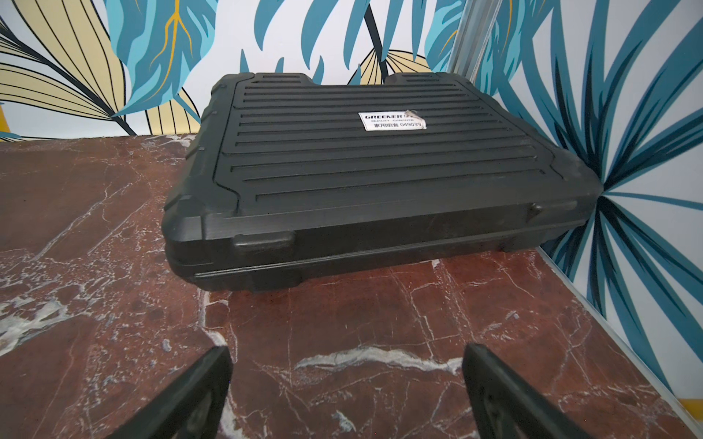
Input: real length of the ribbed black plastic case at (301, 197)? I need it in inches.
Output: 13.6 inches
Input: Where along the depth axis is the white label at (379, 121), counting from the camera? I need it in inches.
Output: 10.3 inches
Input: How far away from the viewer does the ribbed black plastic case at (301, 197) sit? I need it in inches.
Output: 7.0 inches
